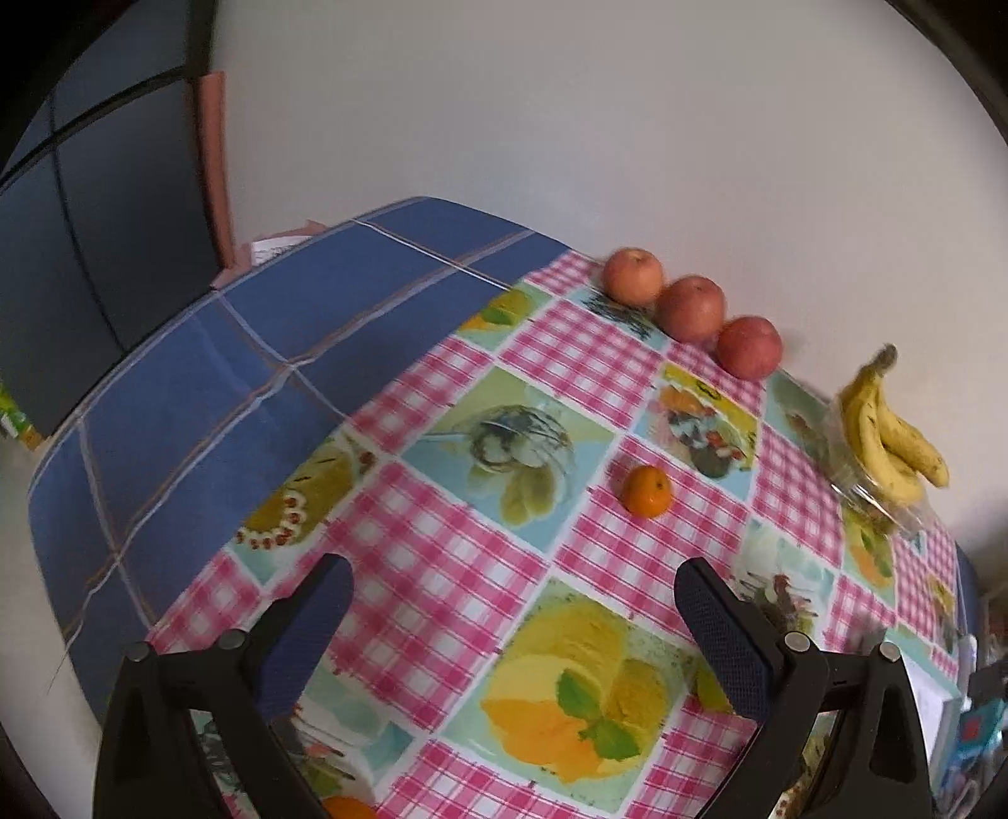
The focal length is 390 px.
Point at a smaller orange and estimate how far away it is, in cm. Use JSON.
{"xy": [646, 496], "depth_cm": 23.6}
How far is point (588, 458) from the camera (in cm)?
27.3
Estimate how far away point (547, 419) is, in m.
0.287
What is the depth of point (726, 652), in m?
0.073
